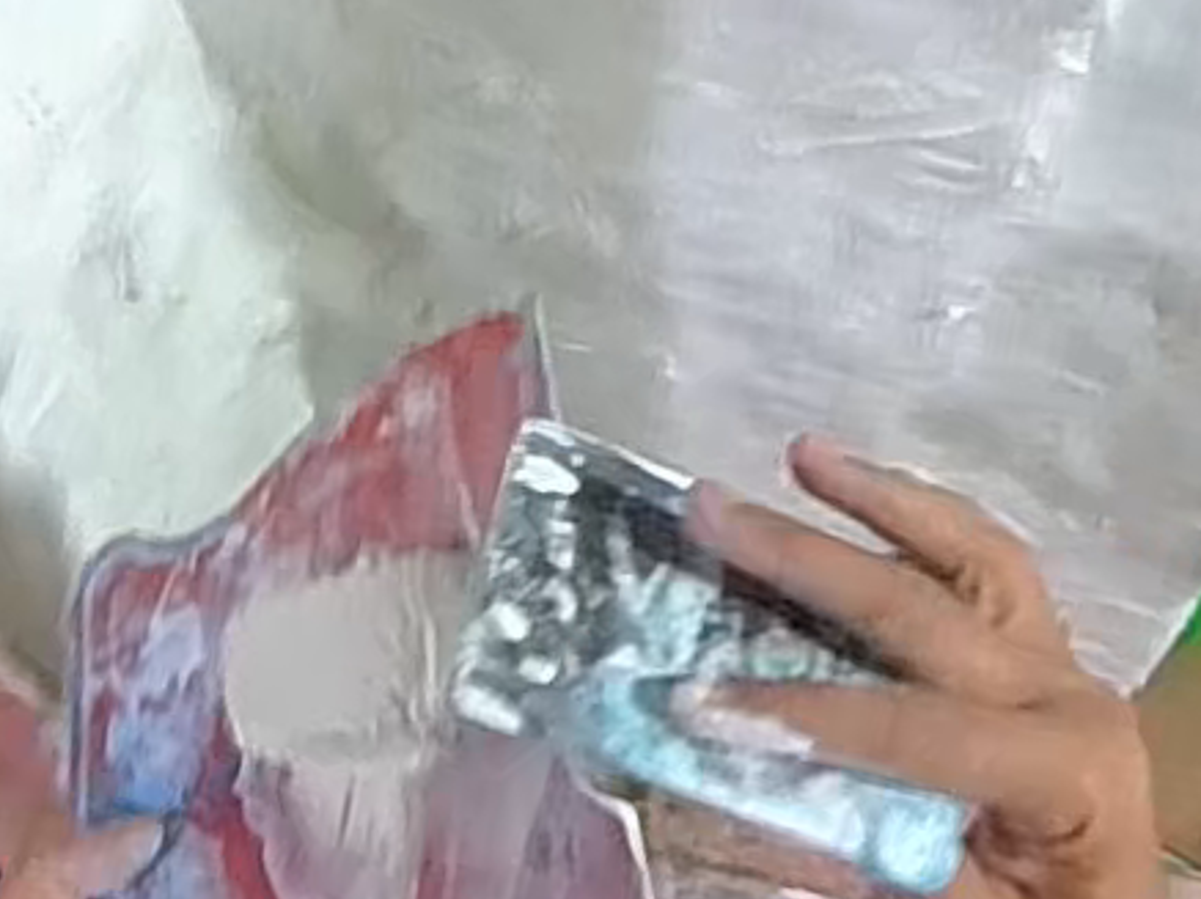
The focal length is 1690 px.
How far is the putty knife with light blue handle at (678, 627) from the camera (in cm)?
34.2
